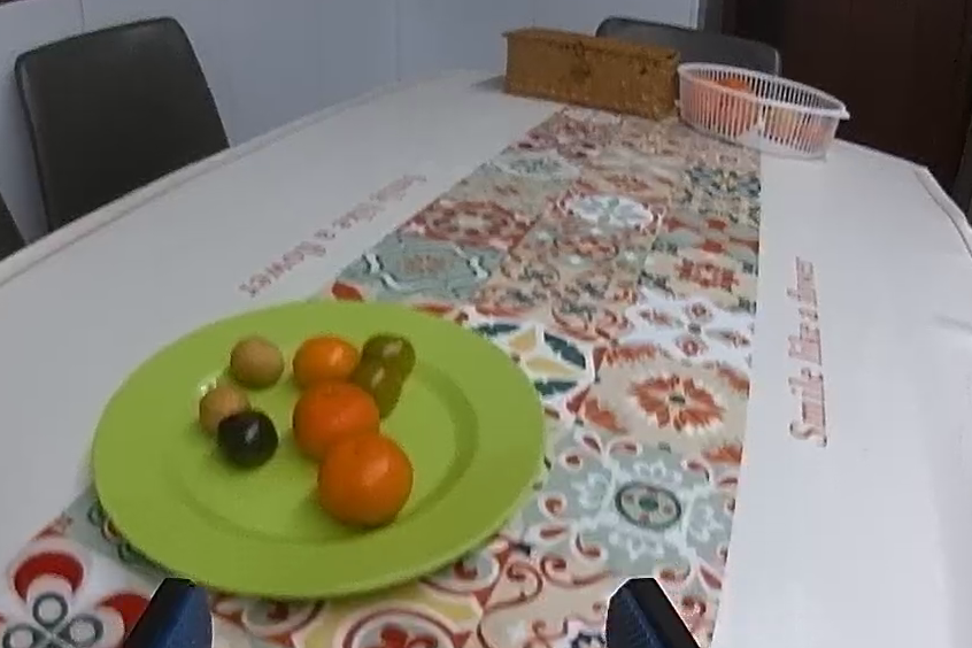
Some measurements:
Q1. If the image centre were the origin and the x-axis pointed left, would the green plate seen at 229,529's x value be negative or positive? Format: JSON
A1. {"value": "positive"}

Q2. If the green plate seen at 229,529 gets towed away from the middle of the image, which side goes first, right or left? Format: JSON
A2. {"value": "left"}

